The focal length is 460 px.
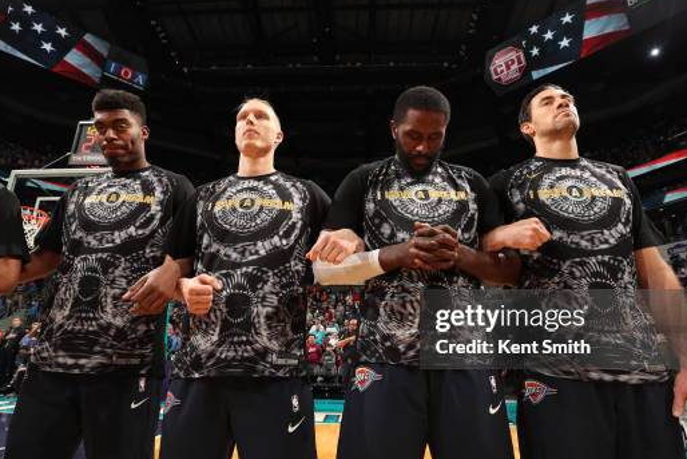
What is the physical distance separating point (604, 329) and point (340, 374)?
9.80 m

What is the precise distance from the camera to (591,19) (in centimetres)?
810

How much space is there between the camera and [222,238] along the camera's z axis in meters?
1.93

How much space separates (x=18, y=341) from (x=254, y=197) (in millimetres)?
11452

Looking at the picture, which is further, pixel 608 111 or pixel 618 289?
pixel 608 111

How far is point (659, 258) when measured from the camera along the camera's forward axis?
75.0 inches

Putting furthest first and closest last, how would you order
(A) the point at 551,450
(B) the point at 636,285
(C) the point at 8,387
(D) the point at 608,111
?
(D) the point at 608,111 > (C) the point at 8,387 > (B) the point at 636,285 > (A) the point at 551,450

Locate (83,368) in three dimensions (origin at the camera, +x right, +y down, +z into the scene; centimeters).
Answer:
(-106, 57, 186)

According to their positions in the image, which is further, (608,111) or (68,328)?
(608,111)

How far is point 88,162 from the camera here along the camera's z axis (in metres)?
6.47

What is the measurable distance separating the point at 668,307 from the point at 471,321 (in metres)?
0.81

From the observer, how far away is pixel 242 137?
2.15 meters

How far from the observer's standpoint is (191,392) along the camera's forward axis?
1.68 meters

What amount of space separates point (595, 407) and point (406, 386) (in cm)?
66

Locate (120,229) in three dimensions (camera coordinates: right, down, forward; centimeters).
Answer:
(-101, 0, 207)

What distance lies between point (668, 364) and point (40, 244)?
2792 millimetres

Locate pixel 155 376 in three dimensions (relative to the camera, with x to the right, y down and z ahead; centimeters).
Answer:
(-82, 65, 199)

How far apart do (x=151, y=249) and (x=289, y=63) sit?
1384 cm

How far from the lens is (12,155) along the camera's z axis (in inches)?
703

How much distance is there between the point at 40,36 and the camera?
9159mm

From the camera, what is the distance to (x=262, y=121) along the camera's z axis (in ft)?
7.16

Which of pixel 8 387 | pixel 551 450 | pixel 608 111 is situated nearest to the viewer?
pixel 551 450

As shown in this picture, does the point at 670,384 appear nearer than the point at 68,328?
Yes
